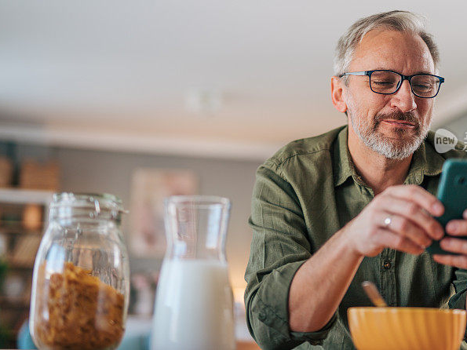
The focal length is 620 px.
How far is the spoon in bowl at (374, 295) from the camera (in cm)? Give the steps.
Endpoints: (365, 281), (381, 307)
Physical size ≈ 3.9 cm
Size in the image = √((381 - 365)² + (307 - 281)²) = 31 px
Depth = focal length · physical size / size in the image = 620 · 3.9 / 31 = 78.0 cm
